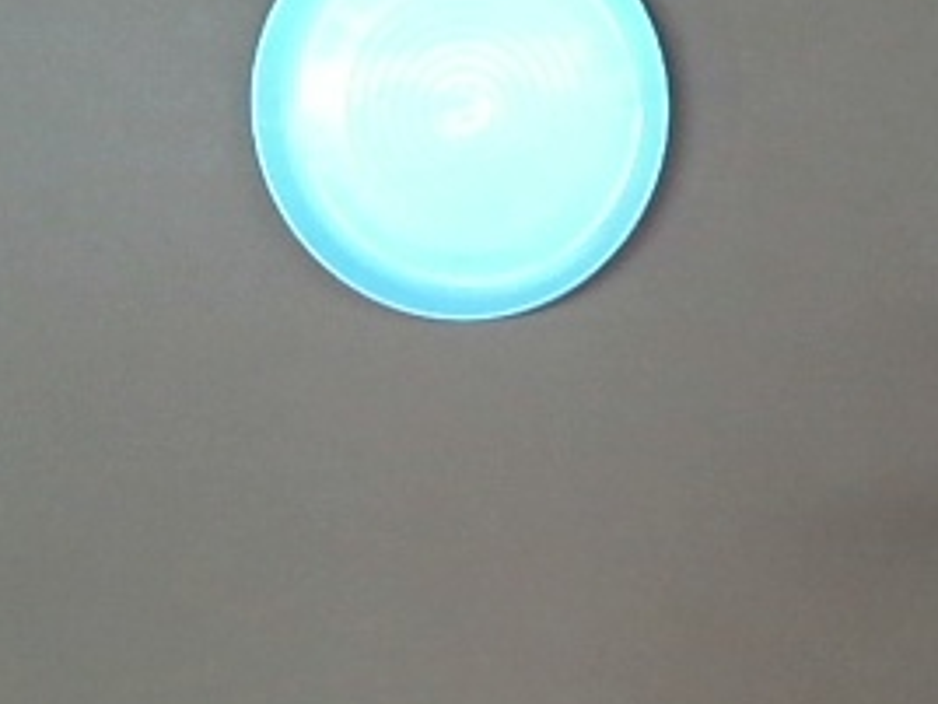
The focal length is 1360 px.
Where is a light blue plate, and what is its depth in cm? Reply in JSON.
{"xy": [460, 68], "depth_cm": 60.3}
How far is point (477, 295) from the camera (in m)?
0.62
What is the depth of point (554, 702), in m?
0.66
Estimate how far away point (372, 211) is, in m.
0.62
